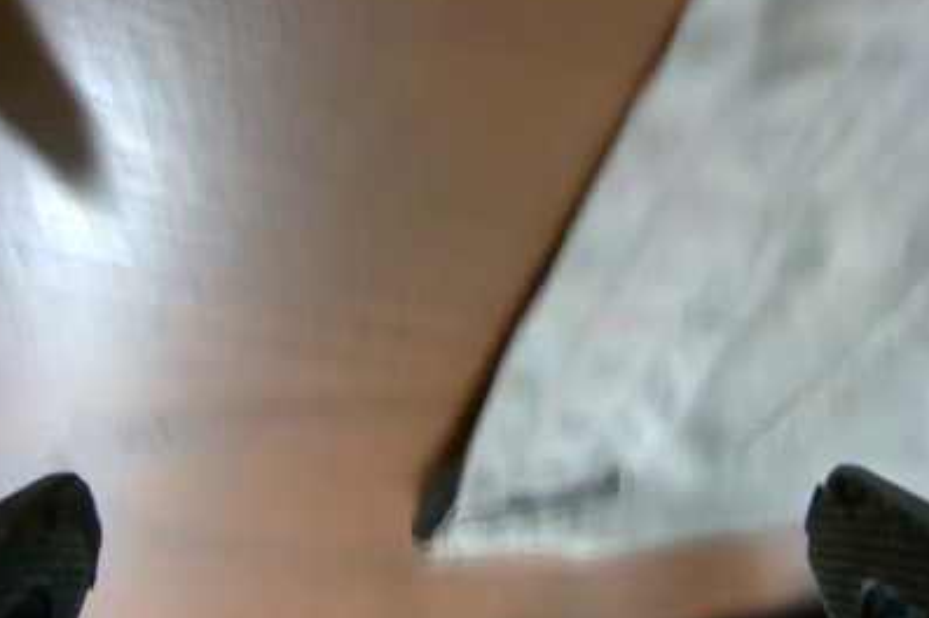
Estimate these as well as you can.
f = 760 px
TCP advance needed to reach the fabric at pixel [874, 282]: 10.4 cm.
hand lateral shift for the fabric: 11.1 cm to the right.
